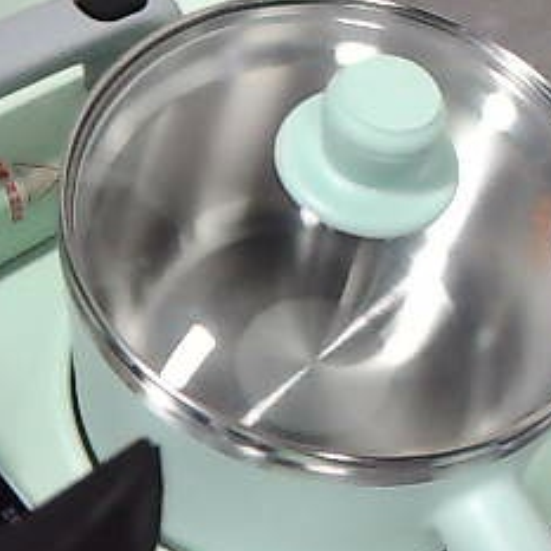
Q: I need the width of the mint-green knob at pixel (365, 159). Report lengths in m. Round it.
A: Roughly 0.04 m.
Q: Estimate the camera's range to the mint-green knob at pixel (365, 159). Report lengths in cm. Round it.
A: Roughly 26 cm.
